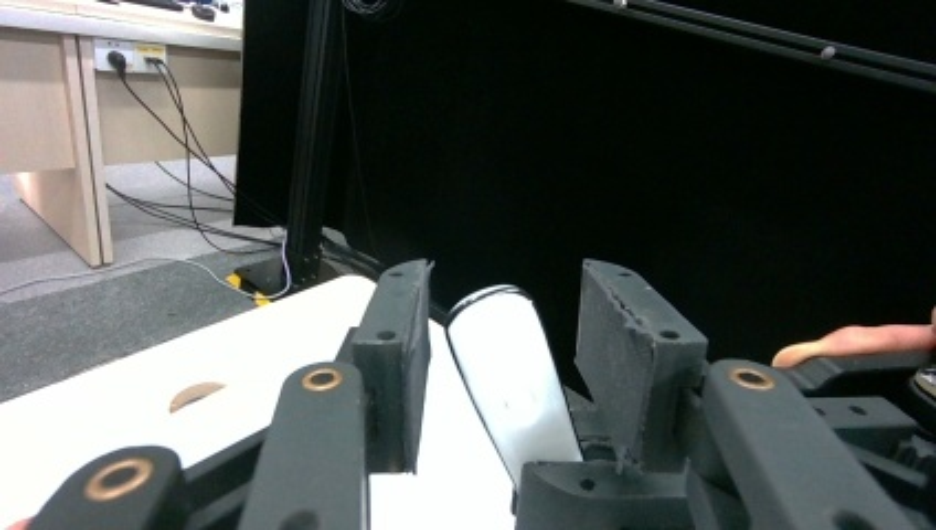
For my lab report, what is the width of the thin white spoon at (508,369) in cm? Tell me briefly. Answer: Best guess: 1.6 centimeters.
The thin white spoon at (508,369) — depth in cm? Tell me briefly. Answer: Somewhere near 8.9 centimeters.
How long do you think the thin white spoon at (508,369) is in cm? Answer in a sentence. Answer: That's around 3.5 centimeters.
